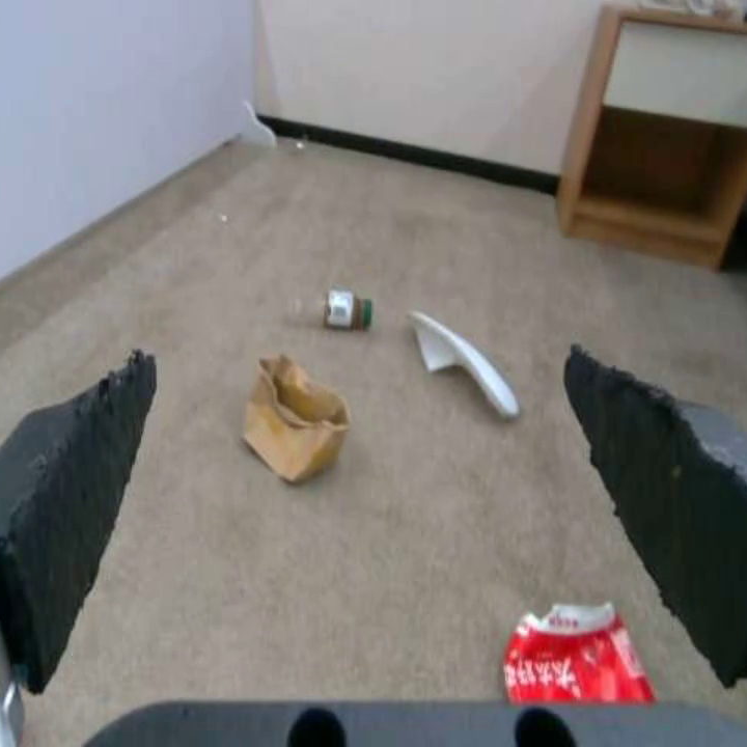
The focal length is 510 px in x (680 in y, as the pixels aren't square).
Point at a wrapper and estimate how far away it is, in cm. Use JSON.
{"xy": [575, 660], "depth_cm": 53.2}
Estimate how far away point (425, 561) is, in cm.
64.1
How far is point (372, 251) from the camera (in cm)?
127.3
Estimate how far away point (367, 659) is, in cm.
54.8
